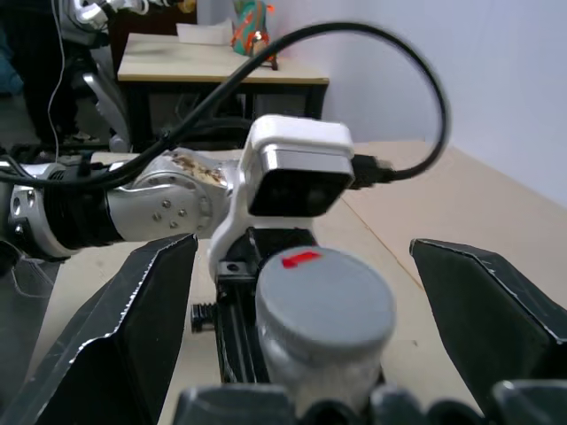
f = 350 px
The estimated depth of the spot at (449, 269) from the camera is 3.4 inches.
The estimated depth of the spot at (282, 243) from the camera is 6.8 inches.
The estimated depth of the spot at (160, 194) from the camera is 8.5 inches.
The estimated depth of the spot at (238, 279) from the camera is 6.1 inches.
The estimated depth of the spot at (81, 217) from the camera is 8.3 inches.
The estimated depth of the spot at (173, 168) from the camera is 8.4 inches.
